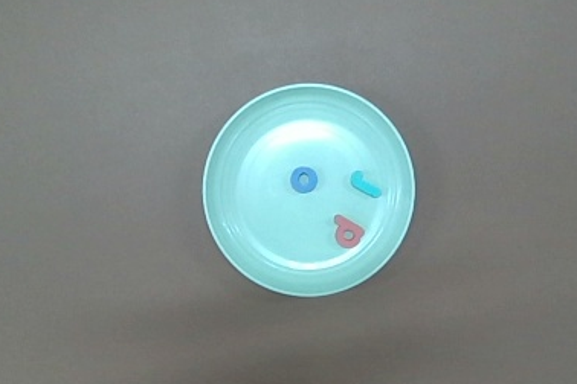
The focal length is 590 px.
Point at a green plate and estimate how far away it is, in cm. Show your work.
Position in the image: (309, 188)
Endpoints: (309, 84), (309, 296)
Span in pixels = 296 - 84 = 212 px
Actual span ≈ 19.7 cm
Distance from the camera = focal length · actual span / span in pixels = 590 · 19.7 / 212 = 54.8 cm
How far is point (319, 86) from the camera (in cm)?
52.9
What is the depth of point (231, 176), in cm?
56.4
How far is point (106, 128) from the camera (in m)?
0.558
